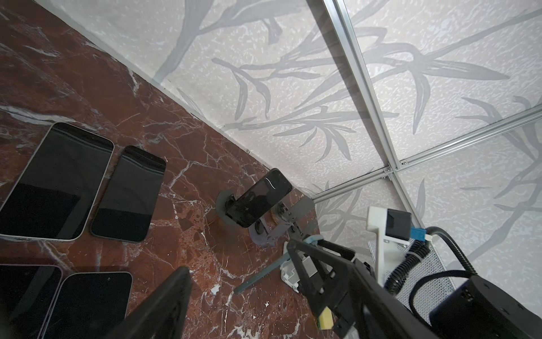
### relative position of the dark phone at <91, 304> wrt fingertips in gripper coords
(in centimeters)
left 21 centimeters, down 15 centimeters, forward 8 centimeters

